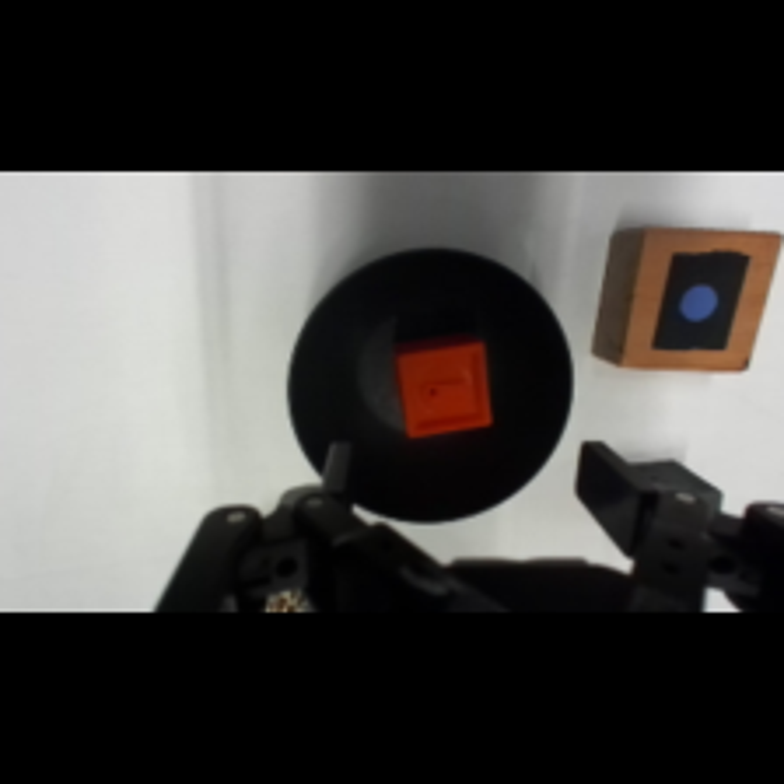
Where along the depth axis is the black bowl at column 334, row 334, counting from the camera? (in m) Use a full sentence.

Measured from the camera, the black bowl at column 334, row 334 is 0.280m away.

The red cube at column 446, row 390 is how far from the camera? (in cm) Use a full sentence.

From the lens, the red cube at column 446, row 390 is about 27.3cm away.

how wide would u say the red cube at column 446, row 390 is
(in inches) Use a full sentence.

A gripper closing on the red cube at column 446, row 390 needs an opening of about 2.2in.

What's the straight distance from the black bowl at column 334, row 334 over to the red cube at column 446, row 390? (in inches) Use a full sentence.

Measured point to point, the black bowl at column 334, row 334 and the red cube at column 446, row 390 are 3.2in apart.

